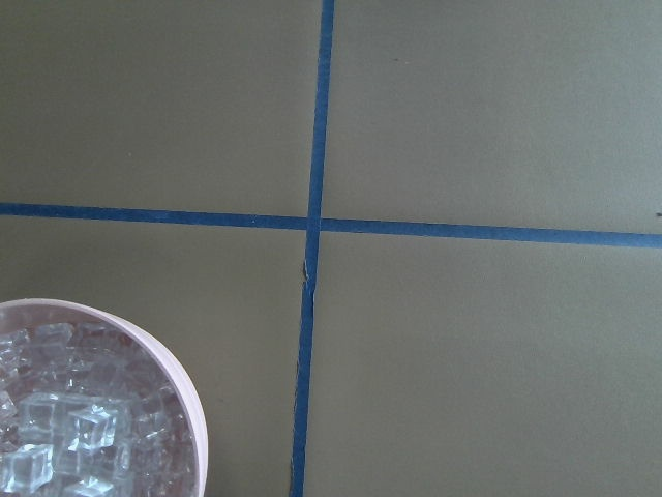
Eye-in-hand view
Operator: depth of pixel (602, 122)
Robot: 36.8 cm
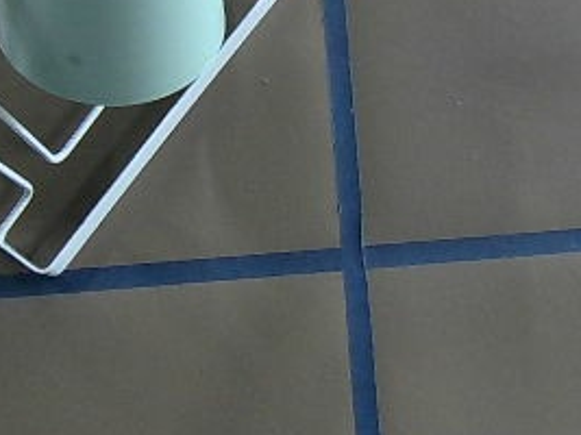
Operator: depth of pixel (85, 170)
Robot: 43.6 cm
